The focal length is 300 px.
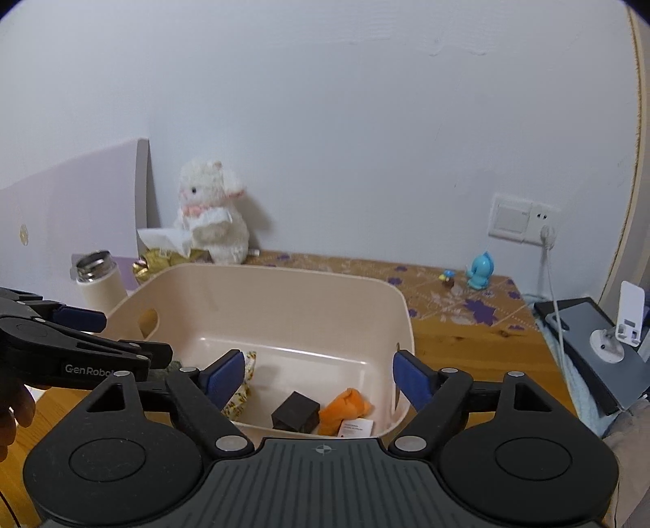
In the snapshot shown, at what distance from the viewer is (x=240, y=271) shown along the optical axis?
0.357 metres

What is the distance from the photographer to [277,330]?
0.383 meters

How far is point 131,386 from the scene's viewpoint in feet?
0.242

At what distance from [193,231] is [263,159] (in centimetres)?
20.7

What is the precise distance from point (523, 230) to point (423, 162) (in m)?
0.259

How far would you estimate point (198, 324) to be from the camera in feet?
1.307

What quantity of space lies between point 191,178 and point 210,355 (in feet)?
1.129

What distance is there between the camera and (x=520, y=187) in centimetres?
49.2

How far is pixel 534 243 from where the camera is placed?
1.766 ft

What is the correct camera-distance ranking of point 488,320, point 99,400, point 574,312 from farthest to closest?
point 574,312 > point 488,320 > point 99,400

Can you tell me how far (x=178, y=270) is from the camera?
358 mm

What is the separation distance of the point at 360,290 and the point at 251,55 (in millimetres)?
518

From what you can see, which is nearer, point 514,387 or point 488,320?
point 514,387

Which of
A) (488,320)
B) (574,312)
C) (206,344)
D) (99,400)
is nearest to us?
(99,400)

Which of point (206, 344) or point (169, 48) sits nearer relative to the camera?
point (206, 344)

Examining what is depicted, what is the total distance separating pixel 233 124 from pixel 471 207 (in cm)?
51.4

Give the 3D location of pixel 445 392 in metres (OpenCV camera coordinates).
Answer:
(0.036, 0.031, 0.080)

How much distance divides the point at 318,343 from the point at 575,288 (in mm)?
654

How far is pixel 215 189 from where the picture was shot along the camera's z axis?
1.736 ft

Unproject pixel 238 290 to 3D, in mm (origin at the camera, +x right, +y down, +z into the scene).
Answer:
(-104, 5, 369)

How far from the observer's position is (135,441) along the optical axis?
0.167 feet

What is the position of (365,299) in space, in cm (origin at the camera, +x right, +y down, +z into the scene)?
(4.9, 1.5, 33.7)
